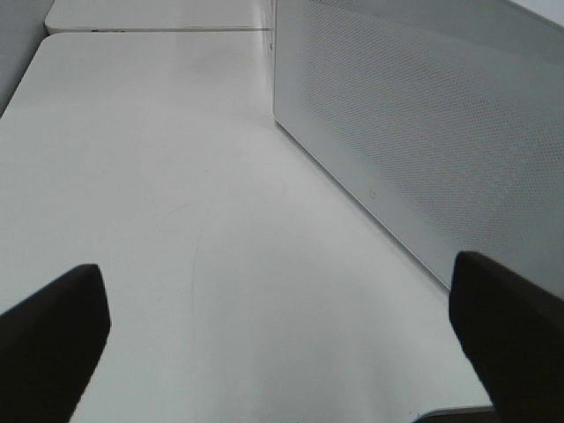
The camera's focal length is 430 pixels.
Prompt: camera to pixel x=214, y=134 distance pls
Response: 21.3 in.

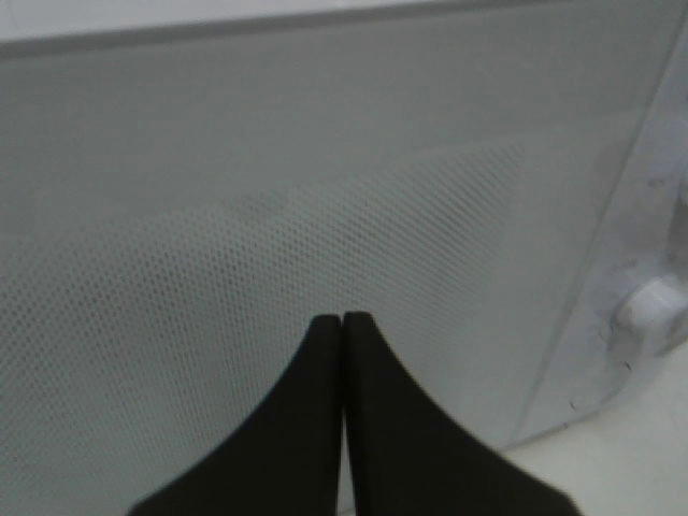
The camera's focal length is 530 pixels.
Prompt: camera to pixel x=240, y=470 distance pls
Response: 2.6 in.

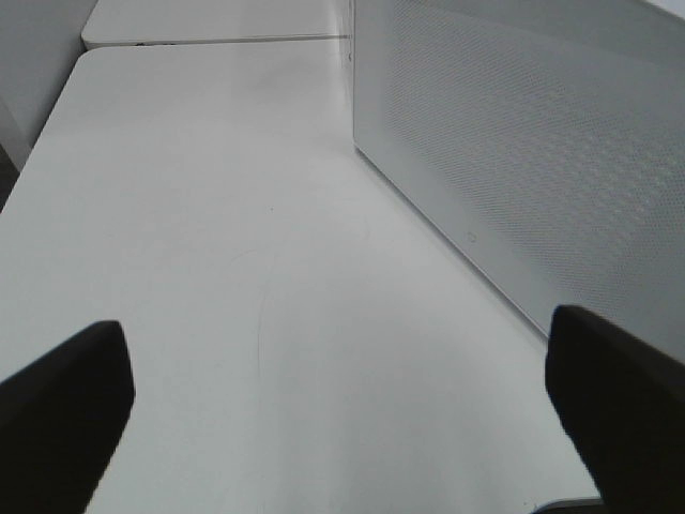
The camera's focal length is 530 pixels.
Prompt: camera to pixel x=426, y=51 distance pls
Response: 15.4 in.

